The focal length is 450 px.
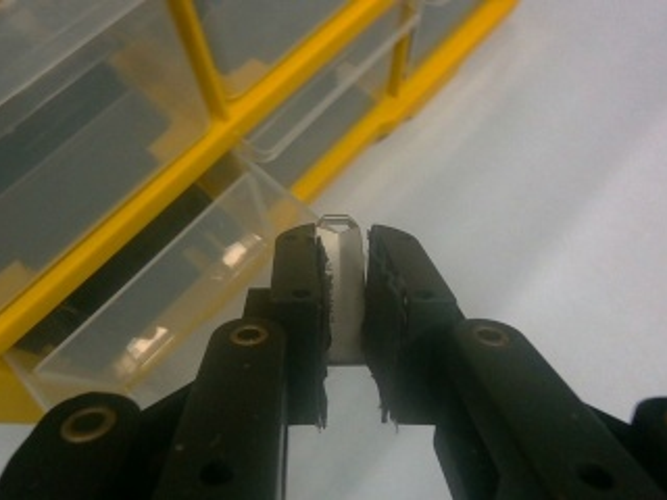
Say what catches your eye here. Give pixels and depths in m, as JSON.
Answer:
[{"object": "open drawer", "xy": [161, 303], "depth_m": 0.198}]

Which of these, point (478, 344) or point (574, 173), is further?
point (574, 173)

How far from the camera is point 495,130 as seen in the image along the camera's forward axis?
0.31 meters

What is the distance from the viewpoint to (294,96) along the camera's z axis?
190 mm

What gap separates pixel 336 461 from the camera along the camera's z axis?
23.8 cm

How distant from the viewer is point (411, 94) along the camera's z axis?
0.29m

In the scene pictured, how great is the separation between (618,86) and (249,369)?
0.35 m

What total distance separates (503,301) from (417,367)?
0.21 metres

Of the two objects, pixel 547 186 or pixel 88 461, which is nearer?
pixel 88 461

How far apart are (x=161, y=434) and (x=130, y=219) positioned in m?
0.12

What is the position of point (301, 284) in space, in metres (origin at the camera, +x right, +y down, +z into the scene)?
(-0.006, 0.006, 0.082)

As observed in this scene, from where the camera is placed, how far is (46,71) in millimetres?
111

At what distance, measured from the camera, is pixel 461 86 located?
0.32m

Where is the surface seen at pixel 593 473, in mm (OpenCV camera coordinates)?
(28, 24, 51)

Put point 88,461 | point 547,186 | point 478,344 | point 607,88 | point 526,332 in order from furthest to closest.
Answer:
point 607,88 → point 547,186 → point 526,332 → point 478,344 → point 88,461

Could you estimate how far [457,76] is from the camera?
0.33 m

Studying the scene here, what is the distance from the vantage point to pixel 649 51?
0.33 meters

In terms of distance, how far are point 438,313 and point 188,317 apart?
0.18 meters
